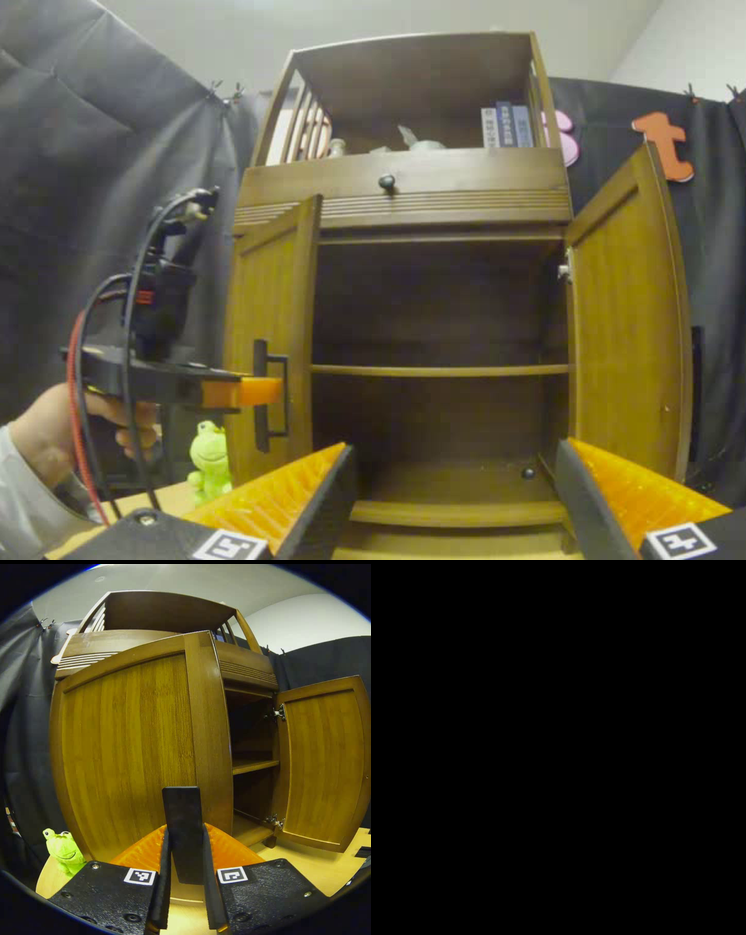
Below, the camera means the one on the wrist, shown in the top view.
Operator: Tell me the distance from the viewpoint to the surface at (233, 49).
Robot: 77.9 in
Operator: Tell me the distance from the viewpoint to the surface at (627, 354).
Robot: 13.0 in
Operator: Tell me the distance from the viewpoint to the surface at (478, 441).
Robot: 31.8 in
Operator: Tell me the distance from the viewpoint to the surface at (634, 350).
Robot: 12.5 in
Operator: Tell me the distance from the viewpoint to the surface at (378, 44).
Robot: 31.4 in
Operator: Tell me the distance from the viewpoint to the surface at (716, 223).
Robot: 31.8 in
